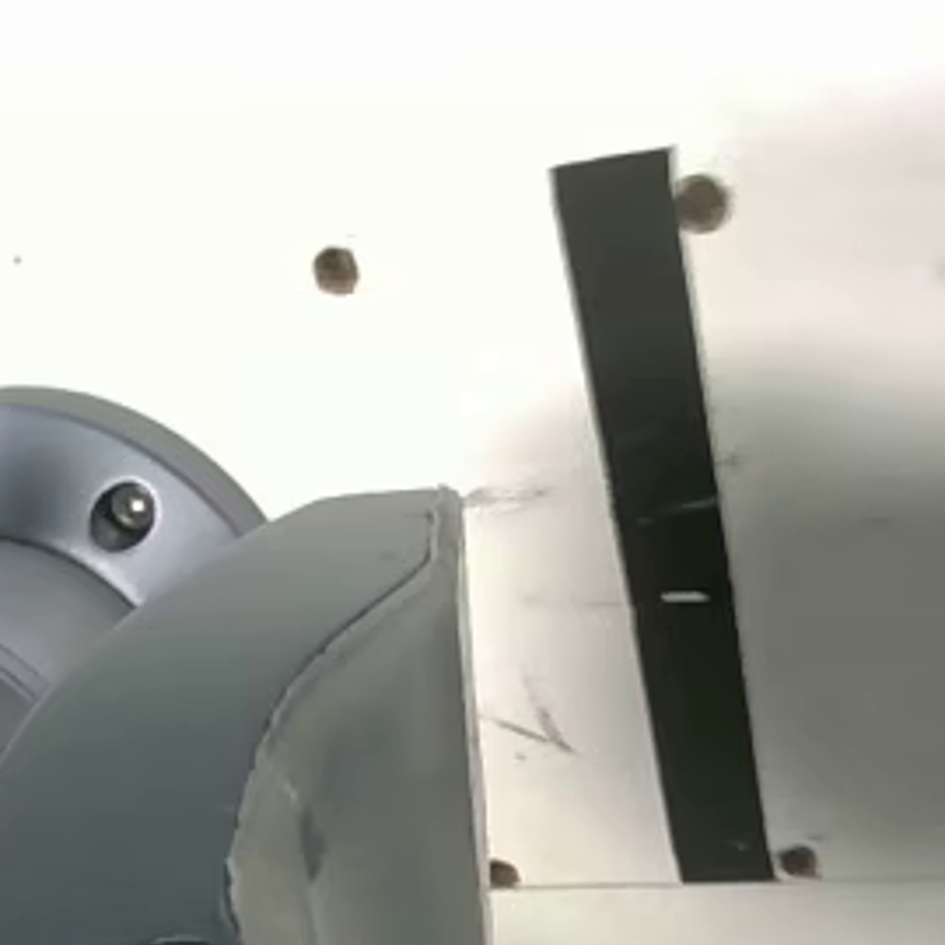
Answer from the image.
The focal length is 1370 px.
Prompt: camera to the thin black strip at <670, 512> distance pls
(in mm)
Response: 250mm

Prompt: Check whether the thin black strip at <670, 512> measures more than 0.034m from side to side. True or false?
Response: False

